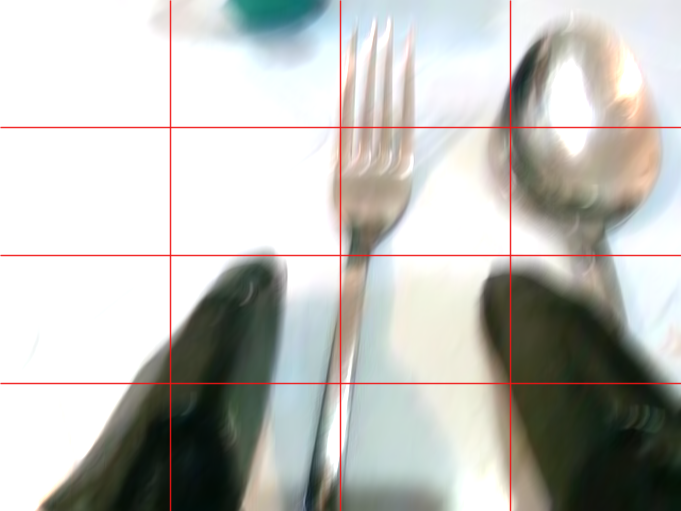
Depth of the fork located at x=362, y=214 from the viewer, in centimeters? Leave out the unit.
12.2
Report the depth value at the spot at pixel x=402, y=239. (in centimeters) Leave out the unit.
11.8
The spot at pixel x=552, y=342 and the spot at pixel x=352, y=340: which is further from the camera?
spot at pixel x=352, y=340
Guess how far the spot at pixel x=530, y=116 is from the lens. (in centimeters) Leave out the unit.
11.9
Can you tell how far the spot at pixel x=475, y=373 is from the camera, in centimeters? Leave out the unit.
9.4
